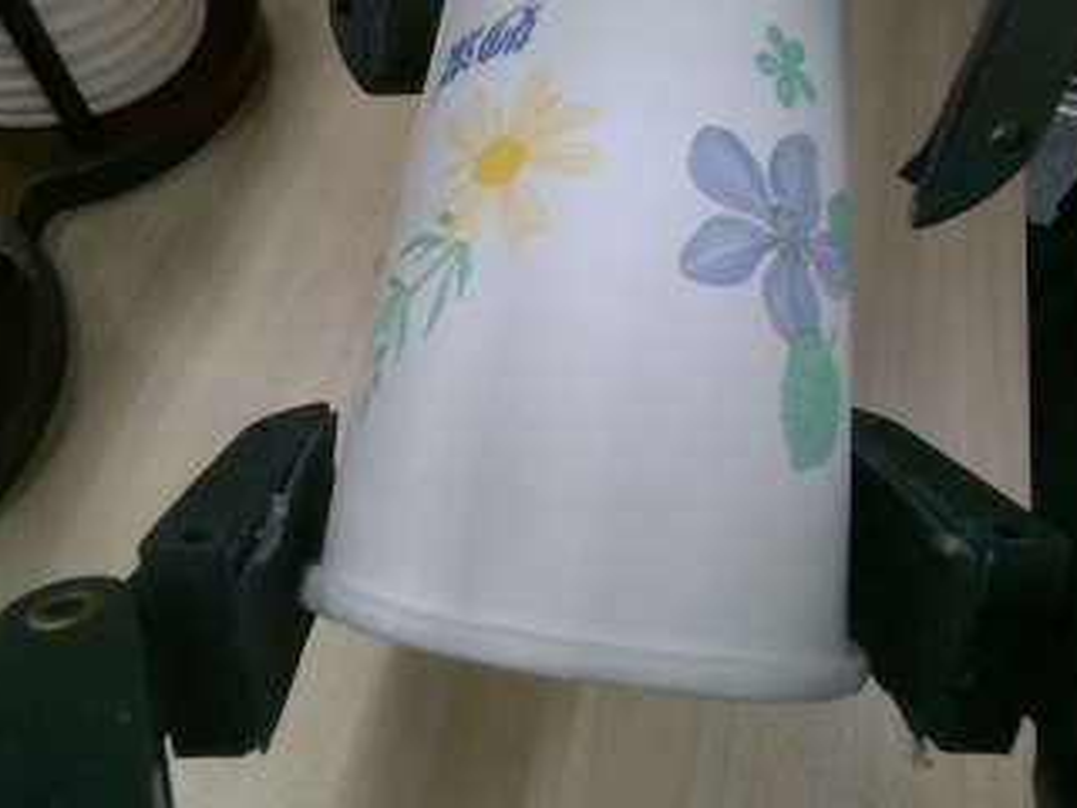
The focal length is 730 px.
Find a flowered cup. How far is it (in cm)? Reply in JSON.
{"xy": [607, 338], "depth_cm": 5.8}
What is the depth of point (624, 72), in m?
0.063
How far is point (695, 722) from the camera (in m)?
0.136
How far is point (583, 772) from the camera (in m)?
0.131
